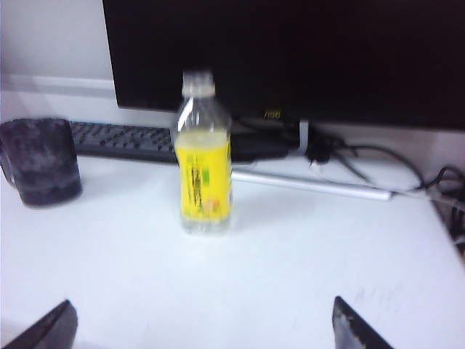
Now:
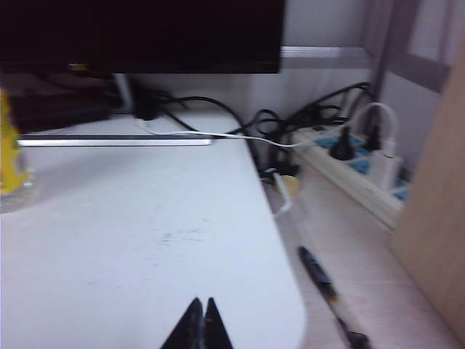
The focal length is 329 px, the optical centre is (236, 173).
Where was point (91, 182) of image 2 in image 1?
[277, 220]
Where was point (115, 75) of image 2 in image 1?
[300, 121]
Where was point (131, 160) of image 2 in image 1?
[310, 204]
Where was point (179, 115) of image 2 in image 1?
[352, 164]
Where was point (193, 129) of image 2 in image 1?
[368, 180]
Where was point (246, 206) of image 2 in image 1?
[445, 281]
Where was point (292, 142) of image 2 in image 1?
out of view
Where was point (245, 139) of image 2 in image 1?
[430, 201]
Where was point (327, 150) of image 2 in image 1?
out of view
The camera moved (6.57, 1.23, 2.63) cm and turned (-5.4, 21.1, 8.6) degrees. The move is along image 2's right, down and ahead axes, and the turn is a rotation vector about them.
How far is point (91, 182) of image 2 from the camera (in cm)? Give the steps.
In image 1: (277, 220)
Lens distortion: small
Without the rotation = (277, 220) rotated by (5.4, -21.1, -8.6) degrees = (159, 192)
Shift in x = 159 − 91 = 68 px
Pixels from centre = 159 − 236 = -77 px
Depth = (focal length × move right − pixels from centre × move ahead) / shift = (329 × 6.57 − (-77) × 2.63) / 68 = (2161.53 − (-202.51)) / 68 = 2364.04 / 68 = 34.8 cm
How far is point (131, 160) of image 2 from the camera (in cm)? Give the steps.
In image 1: (310, 204)
Lens distortion: small
Without the rotation = (310, 204) rotated by (5.4, -21.1, -8.6) degrees = (189, 170)
Shift in x = 189 − 131 = 58 px
Pixels from centre = 189 − 236 = -47 px
Depth = (focal length × move right − pixels from centre × move ahead) / shift = (329 × 6.57 − (-47) × 2.63) / 58 = (2161.53 − (-123.61)) / 58 = 2285.14 / 58 = 39.4 cm
